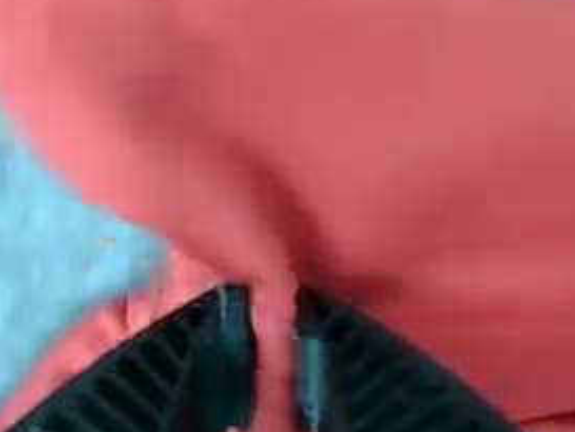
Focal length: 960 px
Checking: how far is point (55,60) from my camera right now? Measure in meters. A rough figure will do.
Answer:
Point (55,60) sits about 0.13m away.
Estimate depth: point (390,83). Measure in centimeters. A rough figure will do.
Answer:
About 13cm.
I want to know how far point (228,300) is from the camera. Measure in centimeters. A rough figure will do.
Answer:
Its depth is about 13cm.
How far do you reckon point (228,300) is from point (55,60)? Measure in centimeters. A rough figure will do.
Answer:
Looks like 4cm.
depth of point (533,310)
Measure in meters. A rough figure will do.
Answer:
I'd estimate 0.14m.
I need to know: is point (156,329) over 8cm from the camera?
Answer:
yes
